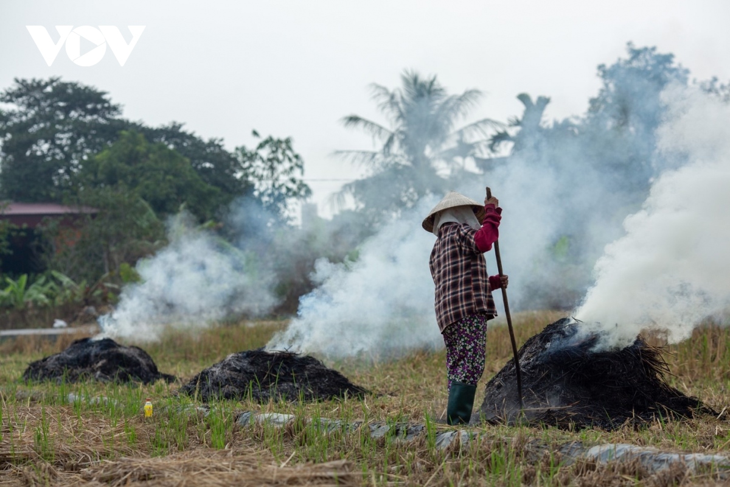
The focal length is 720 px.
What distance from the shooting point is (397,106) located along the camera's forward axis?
26781 mm

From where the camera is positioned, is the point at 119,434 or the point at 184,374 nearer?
the point at 119,434

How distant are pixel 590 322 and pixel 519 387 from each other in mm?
836

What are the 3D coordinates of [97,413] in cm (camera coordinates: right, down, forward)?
(-222, 141, 594)

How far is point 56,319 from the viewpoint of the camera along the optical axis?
64.8ft

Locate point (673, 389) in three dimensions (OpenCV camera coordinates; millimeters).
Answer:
(2408, 1139, 5598)

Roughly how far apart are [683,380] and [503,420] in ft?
11.1

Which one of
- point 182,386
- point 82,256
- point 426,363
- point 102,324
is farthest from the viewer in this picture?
point 82,256

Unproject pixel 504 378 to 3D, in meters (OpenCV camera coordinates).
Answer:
(1.13, 1.10, 5.82)

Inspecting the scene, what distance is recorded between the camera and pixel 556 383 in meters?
5.49

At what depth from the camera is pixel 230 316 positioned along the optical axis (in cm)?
1792

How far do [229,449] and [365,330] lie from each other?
6350mm

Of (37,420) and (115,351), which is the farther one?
(115,351)

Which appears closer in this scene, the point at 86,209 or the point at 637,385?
the point at 637,385

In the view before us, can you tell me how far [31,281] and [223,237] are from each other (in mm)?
7063

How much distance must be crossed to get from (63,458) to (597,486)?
10.4 feet

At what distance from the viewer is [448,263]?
537 centimetres

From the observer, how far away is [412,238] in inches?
470

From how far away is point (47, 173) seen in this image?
32.3 meters

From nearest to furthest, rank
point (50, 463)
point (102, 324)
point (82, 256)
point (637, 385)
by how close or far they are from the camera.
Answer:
1. point (50, 463)
2. point (637, 385)
3. point (102, 324)
4. point (82, 256)

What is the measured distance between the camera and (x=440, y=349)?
10344 mm

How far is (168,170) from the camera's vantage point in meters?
28.2

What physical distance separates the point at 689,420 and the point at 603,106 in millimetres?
17654
